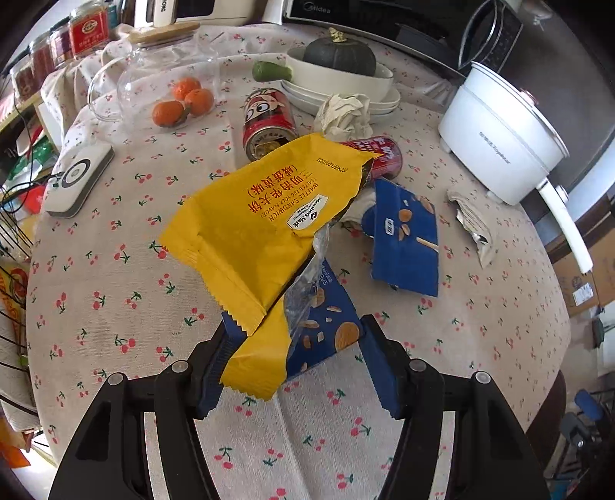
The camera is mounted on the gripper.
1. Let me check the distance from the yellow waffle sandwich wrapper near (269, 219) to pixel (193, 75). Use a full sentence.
distance from the yellow waffle sandwich wrapper near (269, 219) to pixel (193, 75) is roughly 28.2 centimeters
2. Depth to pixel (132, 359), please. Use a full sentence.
The estimated depth of pixel (132, 359) from the camera is 11.5 centimeters.
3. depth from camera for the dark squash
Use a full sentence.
Looking through the camera, the dark squash is about 20.7 centimeters away.
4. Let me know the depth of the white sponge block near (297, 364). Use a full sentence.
I can't answer that: there isn't a white sponge block in the photo.
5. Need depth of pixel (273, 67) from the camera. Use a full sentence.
In this image, the depth of pixel (273, 67) is roughly 21.3 centimeters.
